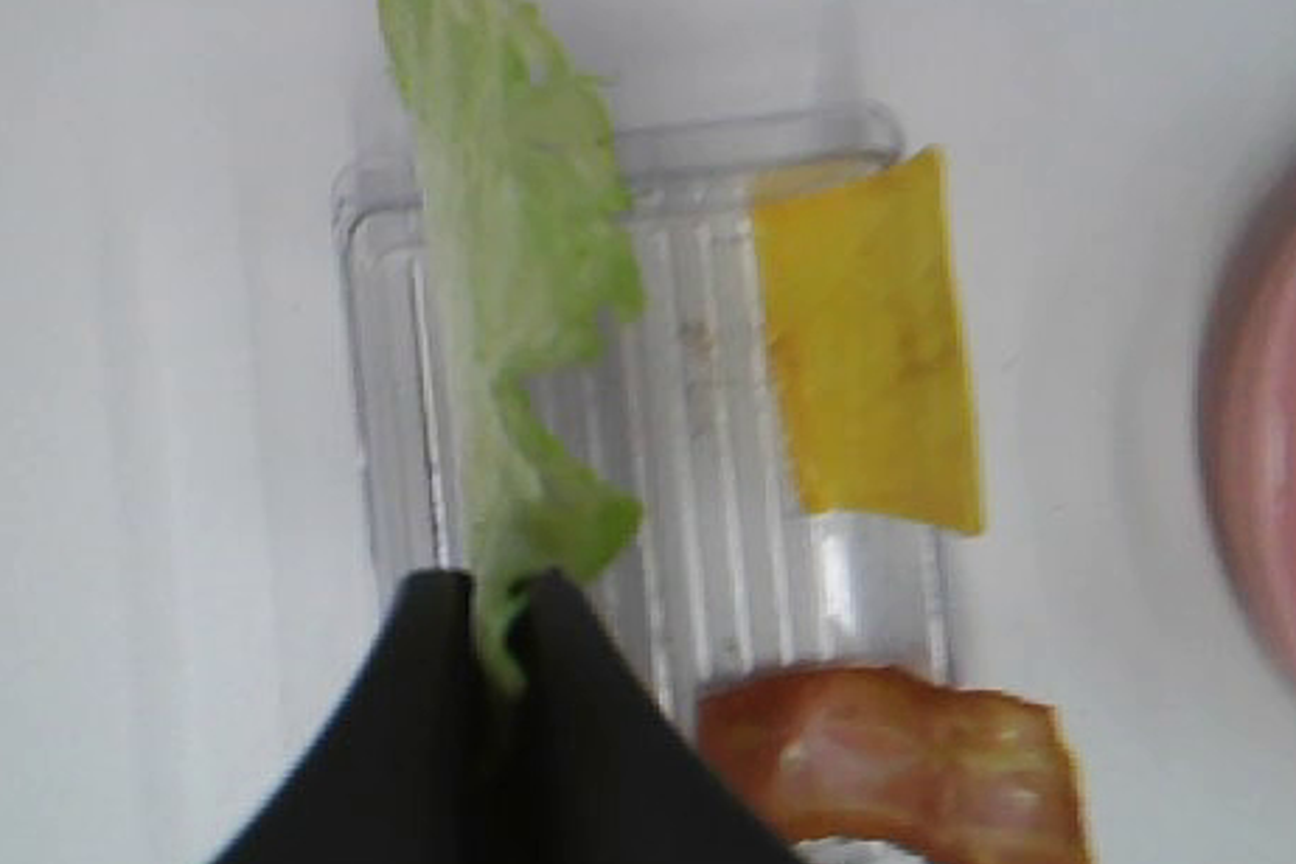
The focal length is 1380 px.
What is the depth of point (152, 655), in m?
0.357
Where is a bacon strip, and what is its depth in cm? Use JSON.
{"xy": [862, 753], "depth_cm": 35.4}
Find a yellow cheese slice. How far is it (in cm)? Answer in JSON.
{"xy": [856, 267], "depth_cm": 33.0}
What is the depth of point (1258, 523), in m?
0.348
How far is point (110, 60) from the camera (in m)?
0.357
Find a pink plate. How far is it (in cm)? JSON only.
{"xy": [1291, 410], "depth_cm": 36.8}
